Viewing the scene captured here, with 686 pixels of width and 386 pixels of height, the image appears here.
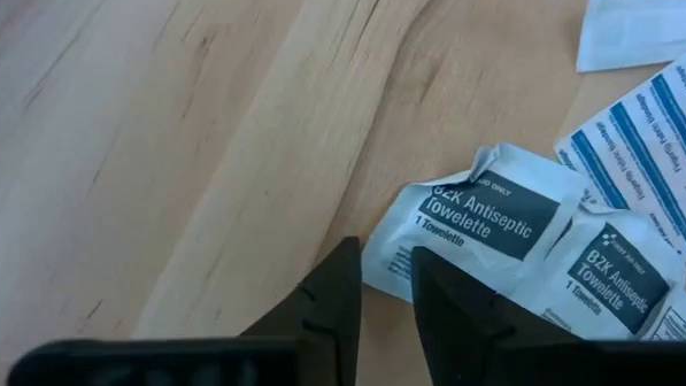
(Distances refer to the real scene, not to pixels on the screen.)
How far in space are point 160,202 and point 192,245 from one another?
0.015 m

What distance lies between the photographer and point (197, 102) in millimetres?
105

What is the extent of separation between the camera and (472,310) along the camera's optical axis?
2.64 inches

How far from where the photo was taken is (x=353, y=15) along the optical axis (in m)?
0.108

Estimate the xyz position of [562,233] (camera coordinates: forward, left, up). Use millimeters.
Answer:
(108, -66, -12)

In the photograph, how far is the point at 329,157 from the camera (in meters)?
0.109

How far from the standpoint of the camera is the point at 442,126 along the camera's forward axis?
4.42 inches

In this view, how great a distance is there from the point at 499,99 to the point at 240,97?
0.078m

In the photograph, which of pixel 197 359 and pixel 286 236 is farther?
pixel 286 236

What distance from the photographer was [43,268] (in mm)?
103

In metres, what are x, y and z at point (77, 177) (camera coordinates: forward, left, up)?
(0.102, 0.072, 0.004)

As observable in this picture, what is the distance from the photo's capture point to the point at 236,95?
106mm

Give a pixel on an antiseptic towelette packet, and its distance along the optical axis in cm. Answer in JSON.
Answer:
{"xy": [488, 221], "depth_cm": 10.5}

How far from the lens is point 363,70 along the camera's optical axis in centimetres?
10.9

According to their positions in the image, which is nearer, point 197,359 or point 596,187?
point 197,359

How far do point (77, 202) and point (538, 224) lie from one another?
130mm

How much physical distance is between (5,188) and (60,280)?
28 millimetres

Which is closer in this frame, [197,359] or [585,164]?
[197,359]
